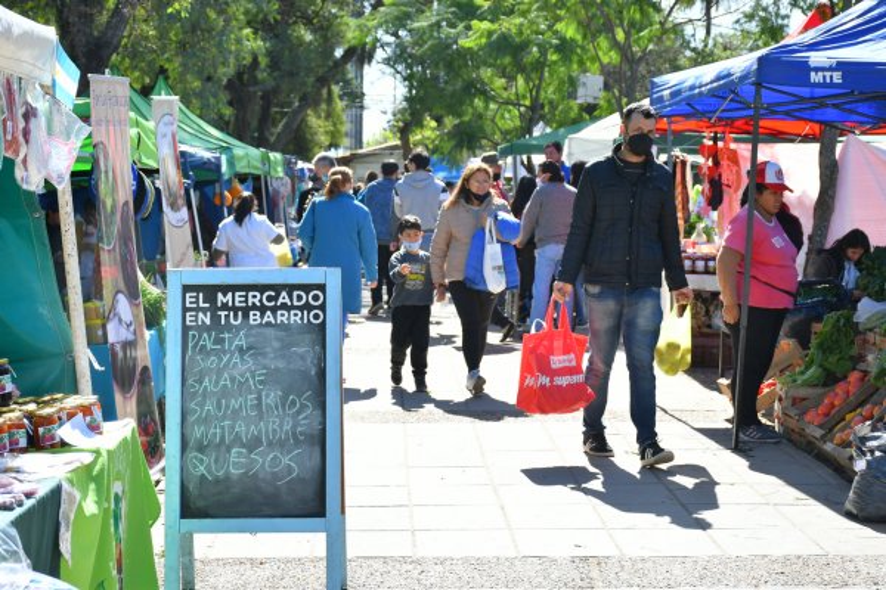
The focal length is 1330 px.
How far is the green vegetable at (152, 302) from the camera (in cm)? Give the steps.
Edges: (143, 276), (150, 329)
Actual size: about 33.7 cm
Size in pixels = sqrt((150 - 143)^2 + (329 - 276)^2) = 53 px
Depth = focal length * actual size / size in pixels = 1330 * 33.7 / 53 = 845.7 cm
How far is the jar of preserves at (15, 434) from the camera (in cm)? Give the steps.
Edges: (13, 411), (20, 451)
Actual size: about 13.9 cm
Size in pixels = sqrt((20 - 13)^2 + (451 - 411)^2) = 41 px
Depth = focal length * actual size / size in pixels = 1330 * 13.9 / 41 = 450.9 cm
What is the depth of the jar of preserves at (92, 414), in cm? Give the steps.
Edges: (90, 395), (95, 433)
Actual size: about 14.1 cm
Size in pixels = sqrt((95 - 90)^2 + (433 - 395)^2) = 38 px
Depth = focal length * actual size / size in pixels = 1330 * 14.1 / 38 = 493.5 cm
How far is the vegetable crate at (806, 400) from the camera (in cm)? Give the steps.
Edges: (780, 387), (830, 390)
Actual size: about 32.0 cm
Size in pixels = sqrt((830 - 780)^2 + (390 - 387)^2) = 50 px
Depth = focal length * actual size / size in pixels = 1330 * 32.0 / 50 = 851.2 cm
